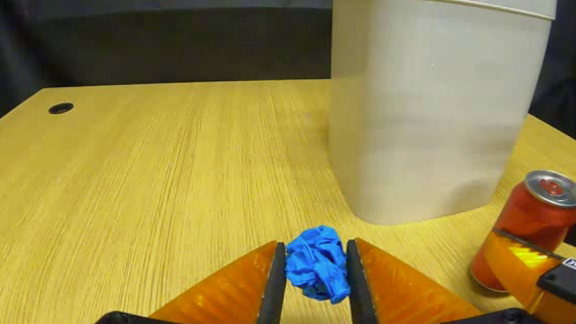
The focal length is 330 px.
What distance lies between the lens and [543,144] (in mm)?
441

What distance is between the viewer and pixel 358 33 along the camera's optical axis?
244 millimetres

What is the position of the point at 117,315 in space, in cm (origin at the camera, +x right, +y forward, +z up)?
(-5.1, 7.8, -5.4)

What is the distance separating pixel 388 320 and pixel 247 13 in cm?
63.9

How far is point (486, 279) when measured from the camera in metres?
0.202

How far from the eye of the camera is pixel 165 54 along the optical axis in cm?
60.8

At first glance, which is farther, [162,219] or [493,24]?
[162,219]

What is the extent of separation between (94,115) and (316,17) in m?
0.480

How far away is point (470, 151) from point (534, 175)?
0.083 metres

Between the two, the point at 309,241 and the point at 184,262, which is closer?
the point at 309,241

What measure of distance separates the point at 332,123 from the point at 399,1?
0.204 m

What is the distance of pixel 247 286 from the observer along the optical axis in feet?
0.375

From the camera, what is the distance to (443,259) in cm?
25.7

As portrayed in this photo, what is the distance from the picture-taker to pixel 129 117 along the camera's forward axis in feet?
1.642

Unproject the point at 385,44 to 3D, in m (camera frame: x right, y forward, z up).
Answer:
(0.069, 0.209, 0.093)

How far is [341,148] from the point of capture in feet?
1.116

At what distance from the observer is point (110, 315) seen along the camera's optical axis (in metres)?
0.078

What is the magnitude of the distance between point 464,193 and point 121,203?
0.351 metres

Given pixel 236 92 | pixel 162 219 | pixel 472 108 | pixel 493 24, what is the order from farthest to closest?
pixel 236 92
pixel 162 219
pixel 472 108
pixel 493 24

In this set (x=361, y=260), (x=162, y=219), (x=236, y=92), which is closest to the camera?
(x=361, y=260)

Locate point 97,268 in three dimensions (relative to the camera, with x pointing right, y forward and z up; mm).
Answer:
(-162, 234, -109)

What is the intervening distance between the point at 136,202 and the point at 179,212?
5.2 cm

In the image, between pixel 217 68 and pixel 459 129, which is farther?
pixel 217 68
